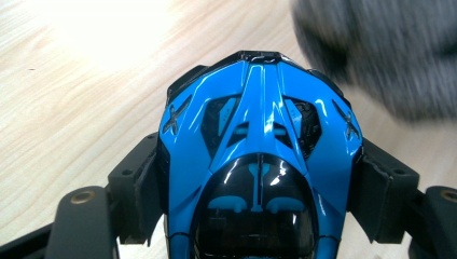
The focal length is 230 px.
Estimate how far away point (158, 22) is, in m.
0.242
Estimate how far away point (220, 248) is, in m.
0.071
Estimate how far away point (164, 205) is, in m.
0.077
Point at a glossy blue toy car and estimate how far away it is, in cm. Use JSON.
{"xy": [259, 145], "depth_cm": 6.7}
